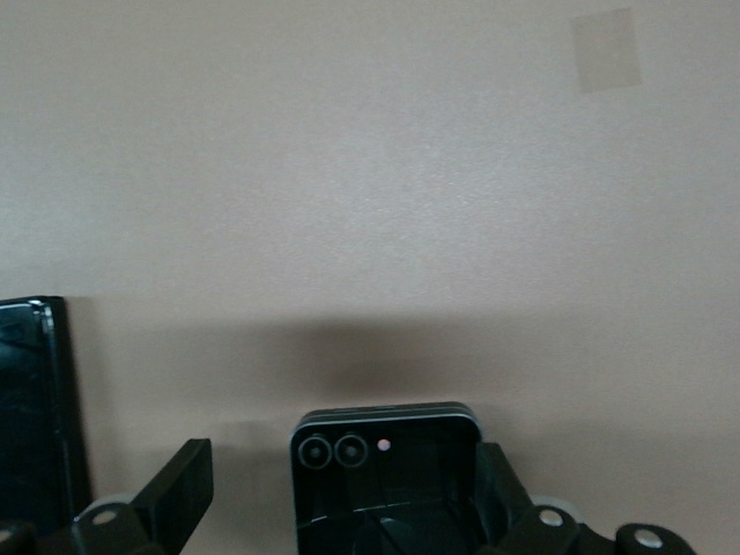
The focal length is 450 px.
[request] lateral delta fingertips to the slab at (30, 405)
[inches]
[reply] Left: 4.8 inches.
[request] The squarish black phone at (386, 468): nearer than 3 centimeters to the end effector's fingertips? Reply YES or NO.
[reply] YES.
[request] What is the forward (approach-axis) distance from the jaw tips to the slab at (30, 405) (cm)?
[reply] 0.7 centimeters.
